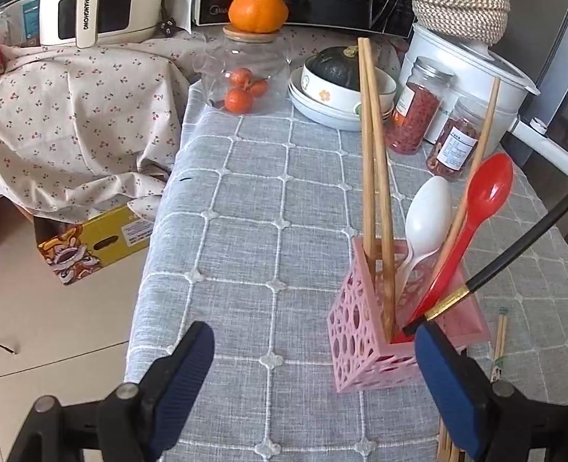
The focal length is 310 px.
please estimate depth for the grey checked tablecloth at [275, 209]
Measure in inches.
Answer: 12.9 inches
Tell me how far into the scene point [519, 126] sits, measured from the camera. Measure in inches.
Answer: 16.0 inches
Depth reading at the red spoon at [474, 214]? Measure in inches.
Answer: 6.8 inches
How far is the white pot at [474, 61] to the green squash at [335, 72]? Measure in inches.
Answer: 8.0 inches
